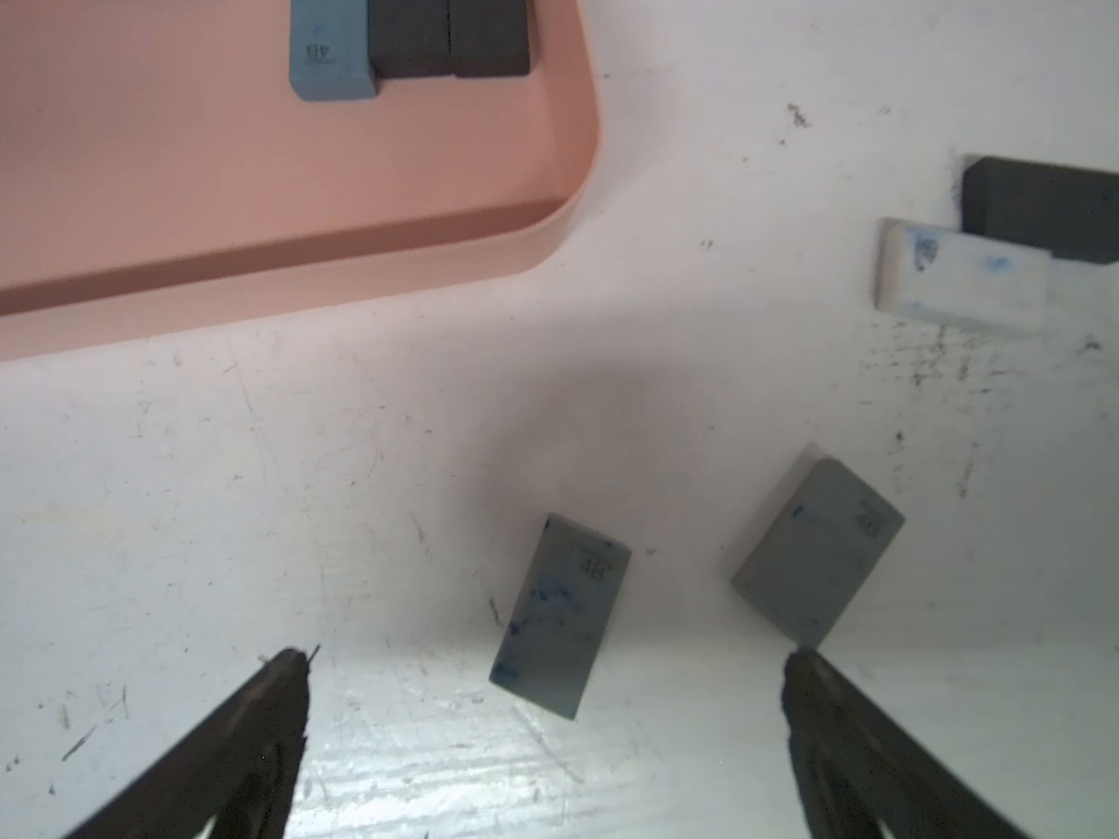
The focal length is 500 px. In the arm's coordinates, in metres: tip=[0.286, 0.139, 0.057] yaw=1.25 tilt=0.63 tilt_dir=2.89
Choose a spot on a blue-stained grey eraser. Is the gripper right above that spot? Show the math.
Blue-stained grey eraser: pixel (562, 614)
Where the gripper would land: (556, 618)
Offset right in the picture ≈ 0.002 m
Offset up in the picture ≈ 0.002 m
Picture right, in the arm's axes = (cos(yaw), sin(yaw)) = (cos(1.25), sin(1.25)) = (0.315, 0.949)
Picture up, in the arm's axes = (-sin(yaw), cos(yaw)) = (-0.949, 0.315)
Move = offset right × picture right + offset up × picture up = 0.002 × (0.315, 0.949) + 0.002 × (-0.949, 0.315) = (-0.001, 0.003) m
New position = tip + move = (0.286, 0.139) + (-0.001, 0.003) = (0.285, 0.142) m
Distance to move = √((-0.001)² + 0.003²) = 0.003 m
Lined up (within 0.02 m)? 0.003 < 0.02, so yes
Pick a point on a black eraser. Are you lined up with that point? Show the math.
Black eraser: pixel (1048, 209)
Where the gripper would land: (556, 618)
Offset right in the picture ≈ 0.148 m
Offset up in the picture ≈ 0.112 m
Picture right, in the arm's axes = (cos(yaw), sin(yaw)) = (cos(1.25), sin(1.25)) = (0.315, 0.949)
Picture up, in the arm's axes = (-sin(yaw), cos(yaw)) = (-0.949, 0.315)
Move = offset right × picture right + offset up × picture up = 0.148 × (0.315, 0.949) + 0.112 × (-0.949, 0.315) = (-0.060, 0.176) m
New position = tip + move = (0.286, 0.139) + (-0.060, 0.176) = (0.226, 0.315) m
Distance to move = √((-0.060)² + 0.176²) = 0.186 m
Lined up (within 0.02 m)? 0.186 ≥ 0.02, so no
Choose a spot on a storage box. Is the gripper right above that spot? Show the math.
Storage box: pixel (150, 185)
Where the gripper would land: (556, 618)
Offset right in the picture ≈ -0.132 m
Offset up in the picture ≈ 0.121 m
Picture right, in the arm's axes = (cos(yaw), sin(yaw)) = (cos(1.25), sin(1.25)) = (0.315, 0.949)
Picture up, in the arm's axes = (-sin(yaw), cos(yaw)) = (-0.949, 0.315)
Move = offset right × picture right + offset up × picture up = -0.132 × (0.315, 0.949) + 0.121 × (-0.949, 0.315) = (-0.156, -0.087) m
New position = tip + move = (0.286, 0.139) + (-0.156, -0.087) = (0.130, 0.052) m
Distance to move = √((-0.156)² + (-0.087)²) = 0.179 m
Lined up (within 0.02 m)? 0.179 ≥ 0.02, so no
